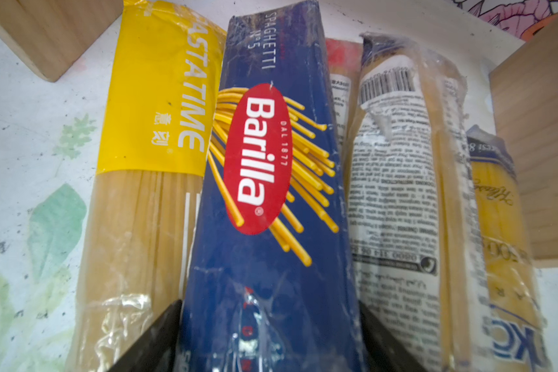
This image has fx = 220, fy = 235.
**Question:** Needed: the hand-frame displacement taking the fingertips to the dark blue Barilla pack at pixel x=270, y=309.
**Answer:** Right: 3 millimeters; up: 23 millimeters; back: 15 millimeters.

**Question:** Along the line the hand is pointing, how far ahead of the fingertips does the white label at pixel x=342, y=83 lie?
**Answer:** 119 millimeters.

**Question:** Please give the three-axis offset from the jaws to the yellow pack at pixel x=170, y=44.
**Answer:** Left: 66 millimeters; up: 103 millimeters; forward: 124 millimeters.

**Question:** what's the in-plane offset to the white label at pixel x=342, y=83 from the tool tip's line
**Answer:** Right: 61 millimeters; up: 79 millimeters.

